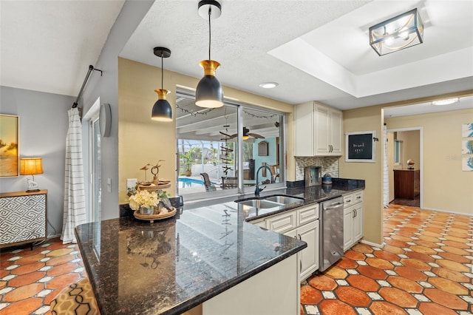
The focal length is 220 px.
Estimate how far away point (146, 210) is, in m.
1.582
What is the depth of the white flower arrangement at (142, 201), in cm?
155.1
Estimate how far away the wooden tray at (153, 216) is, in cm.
157.3
